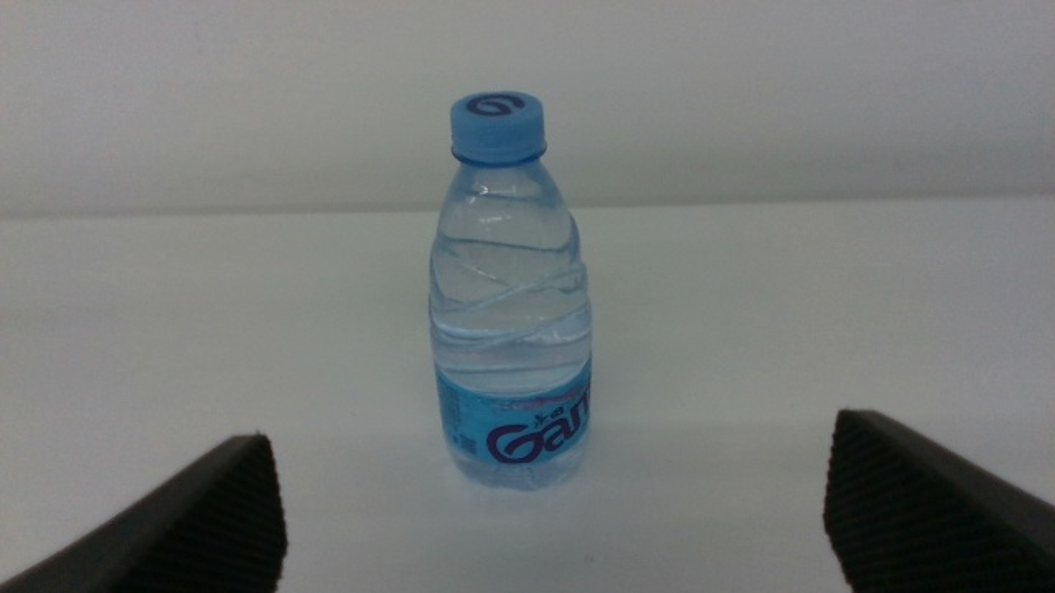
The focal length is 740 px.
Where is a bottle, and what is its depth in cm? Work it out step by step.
Pixel: (511, 318)
Edge pixels: (431, 290), (586, 290)
Apparent size = 586 - 431 = 155 px
Physical size ≈ 5.8 cm
Distance = focal length · physical size / apparent size = 740 · 5.8 / 155 = 27.7 cm
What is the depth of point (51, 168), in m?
0.569
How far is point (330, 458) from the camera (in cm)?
34.0
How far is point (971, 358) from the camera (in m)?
0.392
